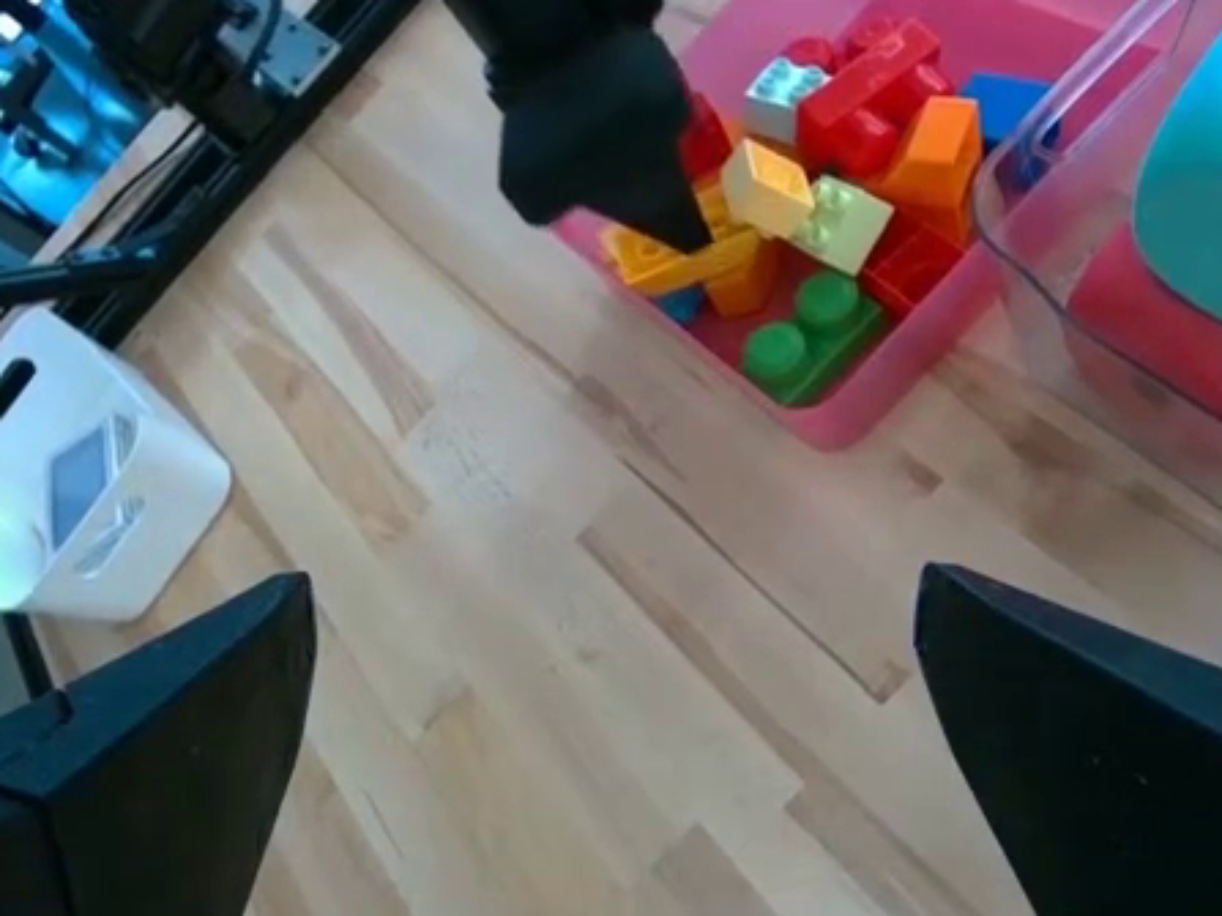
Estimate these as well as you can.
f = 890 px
1. To pick up the yellow brick at <766, 190>, how wide is it across? In centimeters, please.
I'd say 4.3 centimetres.
2. How long would a straight line from the yellow brick at <766, 190> to the pink tray at <1015, 25> be? In centimeters, please.
roughly 18.2 centimetres
3. Which one is more distant from the lens: the yellow brick at <766, 190> or the pink tray?
The pink tray.
